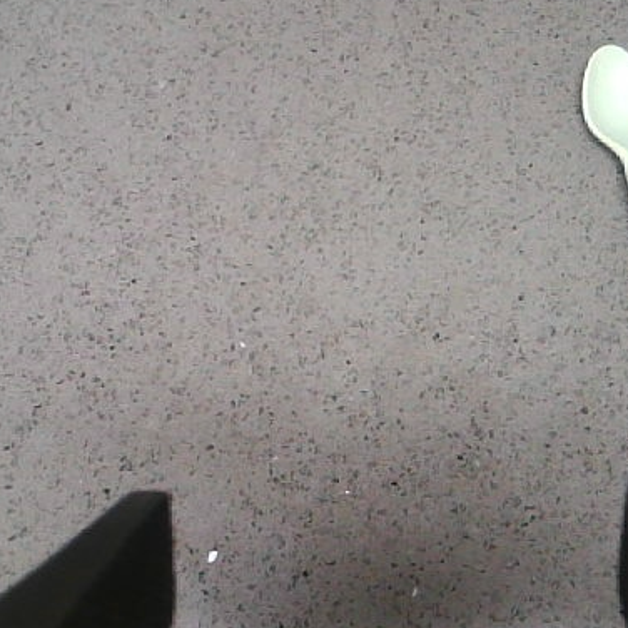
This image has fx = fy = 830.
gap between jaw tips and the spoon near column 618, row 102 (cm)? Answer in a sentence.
The gap between the jaw tips and the spoon near column 618, row 102 is about 30.3 cm.
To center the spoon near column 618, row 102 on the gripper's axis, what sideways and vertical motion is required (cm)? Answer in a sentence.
The in-plane displacement from the gripper axis to the spoon near column 618, row 102 amounts to 10.5 cm right and 2.8 cm up.
